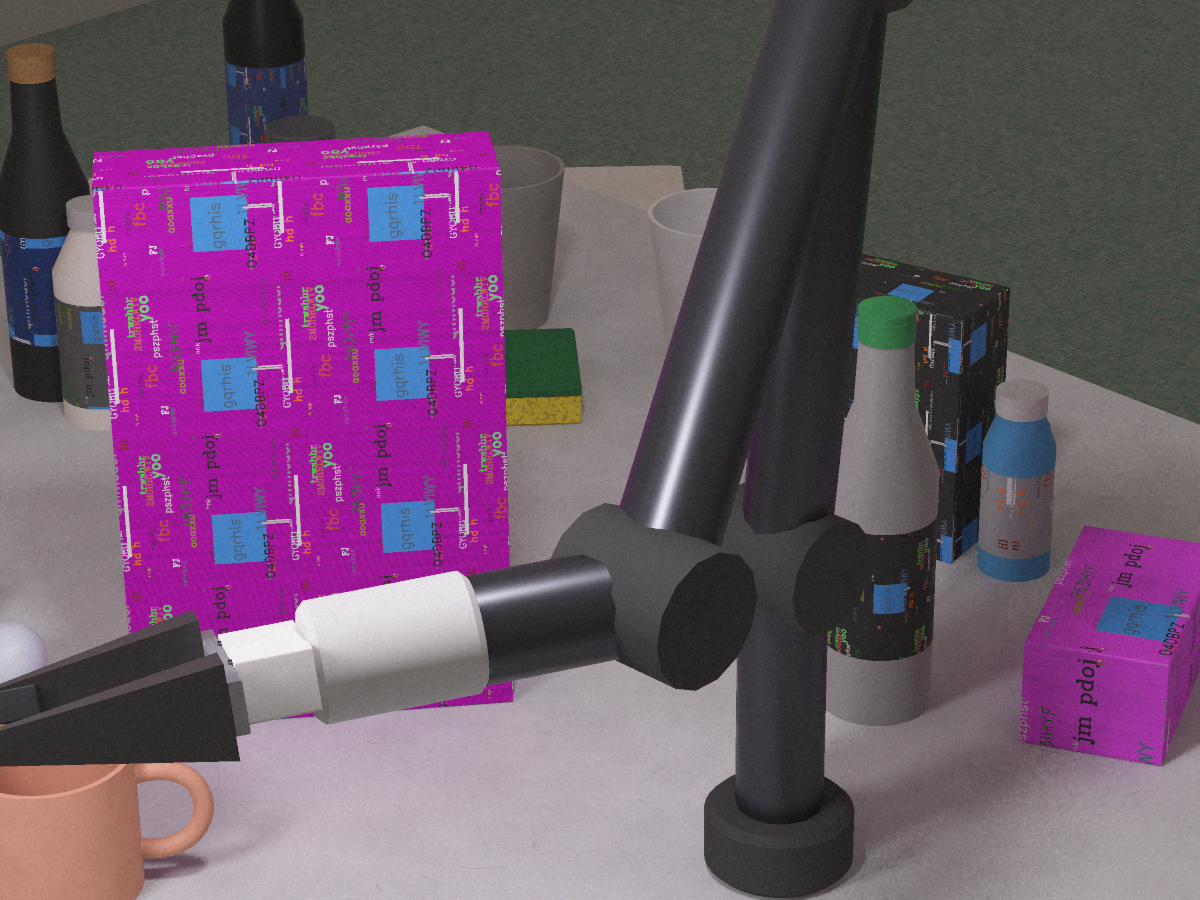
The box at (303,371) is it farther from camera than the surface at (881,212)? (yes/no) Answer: No.
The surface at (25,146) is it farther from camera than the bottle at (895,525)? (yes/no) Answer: Yes.
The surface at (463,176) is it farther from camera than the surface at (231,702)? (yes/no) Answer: Yes.
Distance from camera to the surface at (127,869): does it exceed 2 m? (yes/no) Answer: No.
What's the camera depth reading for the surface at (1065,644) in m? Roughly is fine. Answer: 1.7 m.
